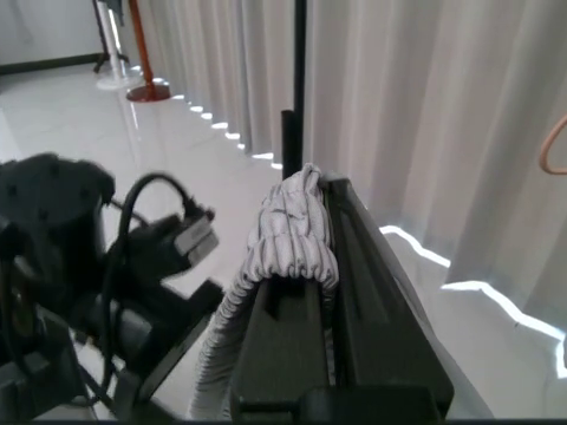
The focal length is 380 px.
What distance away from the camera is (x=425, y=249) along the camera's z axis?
4.893 ft

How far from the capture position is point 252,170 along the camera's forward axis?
2.055m

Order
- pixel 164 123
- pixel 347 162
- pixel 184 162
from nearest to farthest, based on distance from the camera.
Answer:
1. pixel 347 162
2. pixel 184 162
3. pixel 164 123

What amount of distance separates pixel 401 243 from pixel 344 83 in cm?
70.2

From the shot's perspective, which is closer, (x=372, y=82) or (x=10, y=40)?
(x=372, y=82)

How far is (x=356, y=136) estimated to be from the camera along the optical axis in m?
1.616

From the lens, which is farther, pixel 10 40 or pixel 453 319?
pixel 10 40

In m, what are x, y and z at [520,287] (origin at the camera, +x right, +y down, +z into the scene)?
(0.759, 0.240, 1.222)

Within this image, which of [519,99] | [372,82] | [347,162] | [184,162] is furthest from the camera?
[184,162]

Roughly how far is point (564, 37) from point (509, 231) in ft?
1.850

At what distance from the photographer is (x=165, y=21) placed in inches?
109.22

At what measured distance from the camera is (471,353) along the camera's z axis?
1.147 m

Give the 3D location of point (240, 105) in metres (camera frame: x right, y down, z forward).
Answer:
(-0.236, -0.586, 2.105)

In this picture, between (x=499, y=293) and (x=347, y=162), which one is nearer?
(x=499, y=293)

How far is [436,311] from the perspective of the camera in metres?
1.278

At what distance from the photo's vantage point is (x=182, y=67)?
110.08 inches

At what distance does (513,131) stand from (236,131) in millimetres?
1629

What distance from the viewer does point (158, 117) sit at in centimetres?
274.1

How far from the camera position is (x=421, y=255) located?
4.909 feet

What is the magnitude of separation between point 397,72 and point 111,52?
118.60 inches

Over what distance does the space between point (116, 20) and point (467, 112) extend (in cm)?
333.6

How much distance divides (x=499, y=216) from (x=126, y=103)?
275.7 cm

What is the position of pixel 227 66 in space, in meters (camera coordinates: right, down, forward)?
(-0.320, -0.832, 2.187)
